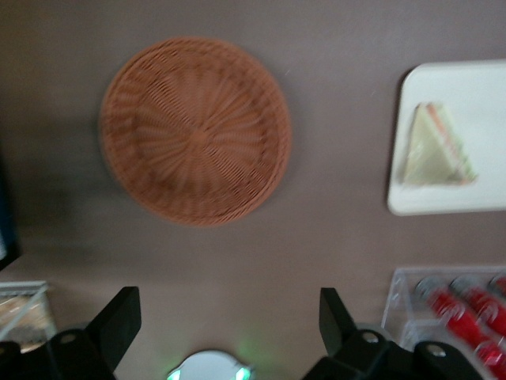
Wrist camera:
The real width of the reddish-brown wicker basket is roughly 29.2 centimetres.
